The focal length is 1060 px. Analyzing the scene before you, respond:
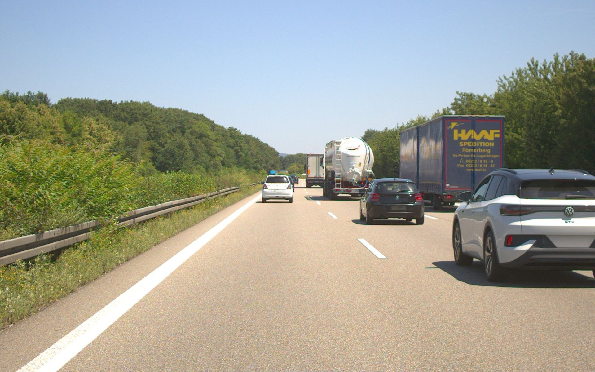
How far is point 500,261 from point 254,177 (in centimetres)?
6509

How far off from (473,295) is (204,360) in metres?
5.56

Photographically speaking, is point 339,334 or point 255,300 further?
point 255,300

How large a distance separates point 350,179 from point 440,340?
53.3m

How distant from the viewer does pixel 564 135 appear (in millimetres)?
67828

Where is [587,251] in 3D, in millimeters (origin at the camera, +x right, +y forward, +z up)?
(3611, 13151, -856)

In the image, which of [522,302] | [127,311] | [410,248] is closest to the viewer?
[127,311]

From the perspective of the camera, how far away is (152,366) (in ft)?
27.9

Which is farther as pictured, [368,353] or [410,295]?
[410,295]

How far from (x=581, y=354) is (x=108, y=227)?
1103 centimetres

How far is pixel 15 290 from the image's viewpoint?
10865 millimetres

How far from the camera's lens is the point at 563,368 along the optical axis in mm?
8520

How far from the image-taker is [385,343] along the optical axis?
9569mm

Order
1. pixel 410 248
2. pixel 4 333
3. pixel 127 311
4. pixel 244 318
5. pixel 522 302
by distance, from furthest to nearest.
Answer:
pixel 410 248 > pixel 522 302 > pixel 127 311 > pixel 244 318 > pixel 4 333

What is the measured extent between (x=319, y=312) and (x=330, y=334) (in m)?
1.58

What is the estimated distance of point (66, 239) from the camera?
15.7m

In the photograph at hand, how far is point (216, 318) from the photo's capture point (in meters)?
11.3

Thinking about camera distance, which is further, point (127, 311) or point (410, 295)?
point (410, 295)

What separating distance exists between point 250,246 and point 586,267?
1028 cm

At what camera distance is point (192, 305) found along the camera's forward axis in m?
12.3

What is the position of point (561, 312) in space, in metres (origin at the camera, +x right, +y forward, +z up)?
(2.99, 11.91, -1.45)

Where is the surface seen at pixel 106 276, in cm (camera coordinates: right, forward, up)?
(-274, 1540, -137)

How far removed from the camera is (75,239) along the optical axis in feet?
52.8
